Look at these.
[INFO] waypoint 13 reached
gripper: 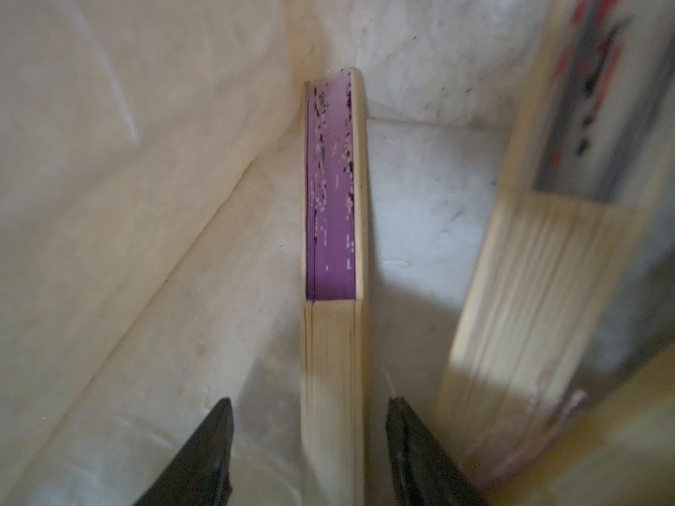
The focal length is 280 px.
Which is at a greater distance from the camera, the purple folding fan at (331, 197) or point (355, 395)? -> The purple folding fan at (331, 197)
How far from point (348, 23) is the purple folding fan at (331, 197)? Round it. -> 0.07m
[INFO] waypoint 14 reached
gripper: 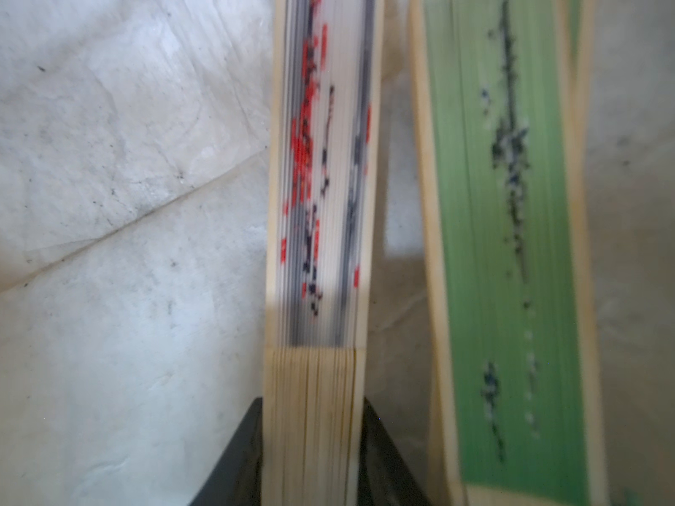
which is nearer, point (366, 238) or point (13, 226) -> Point (366, 238)
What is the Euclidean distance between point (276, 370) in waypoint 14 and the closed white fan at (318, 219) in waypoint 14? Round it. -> 0.04m
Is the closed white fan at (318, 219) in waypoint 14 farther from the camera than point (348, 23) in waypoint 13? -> No
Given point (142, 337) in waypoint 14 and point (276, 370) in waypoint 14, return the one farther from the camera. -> Point (142, 337) in waypoint 14
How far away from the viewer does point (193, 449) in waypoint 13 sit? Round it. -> 0.07m
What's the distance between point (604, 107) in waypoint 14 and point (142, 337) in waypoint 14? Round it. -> 0.18m
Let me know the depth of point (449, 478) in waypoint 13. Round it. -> 0.06m
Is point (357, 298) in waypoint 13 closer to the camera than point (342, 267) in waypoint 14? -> No
